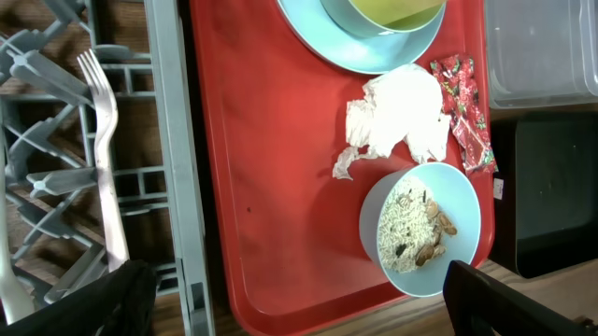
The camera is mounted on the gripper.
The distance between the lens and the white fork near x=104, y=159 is 0.18 metres.
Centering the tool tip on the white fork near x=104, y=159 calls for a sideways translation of 0.12 metres left.
